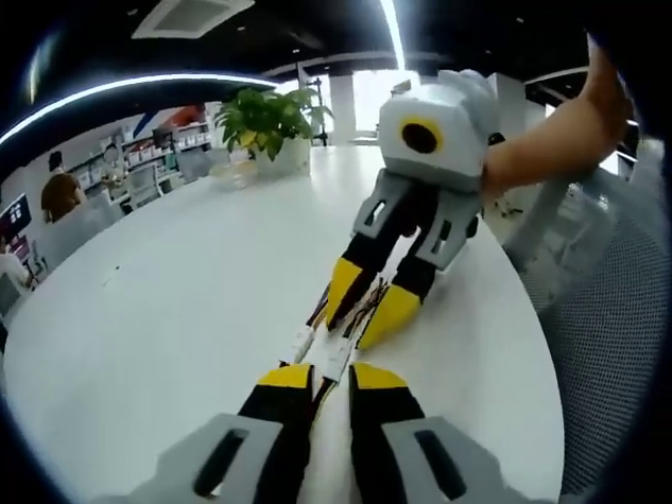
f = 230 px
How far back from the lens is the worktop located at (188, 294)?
Maybe 203mm.
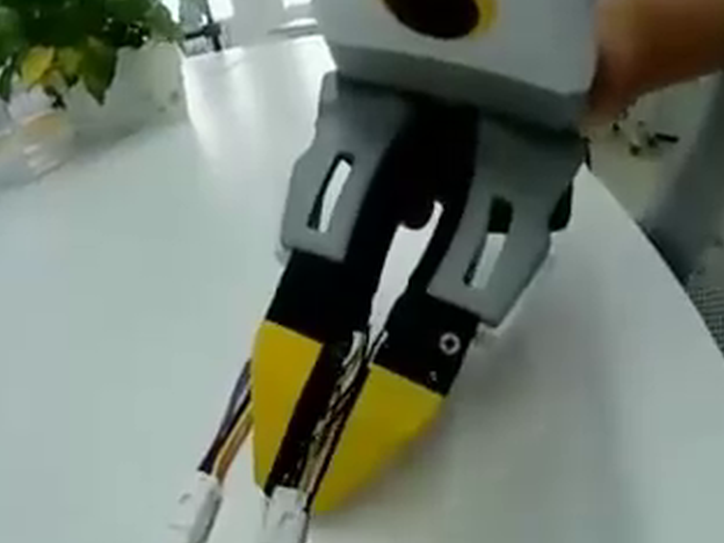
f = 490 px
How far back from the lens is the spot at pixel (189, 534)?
Maybe 121mm.
